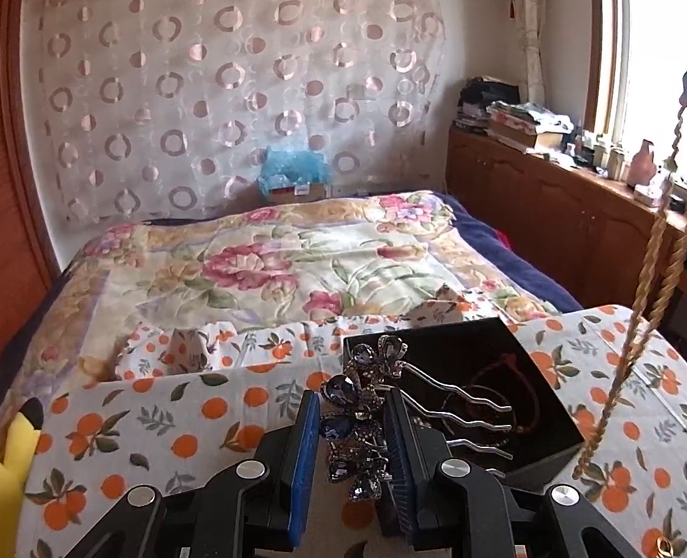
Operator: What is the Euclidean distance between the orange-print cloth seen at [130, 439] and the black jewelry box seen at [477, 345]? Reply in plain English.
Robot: About 28.3 centimeters, straight-line.
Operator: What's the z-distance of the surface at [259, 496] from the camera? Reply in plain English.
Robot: 6.8 centimeters from the camera.
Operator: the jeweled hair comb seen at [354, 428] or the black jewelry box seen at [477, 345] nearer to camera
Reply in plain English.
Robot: The nearer one is the jeweled hair comb.
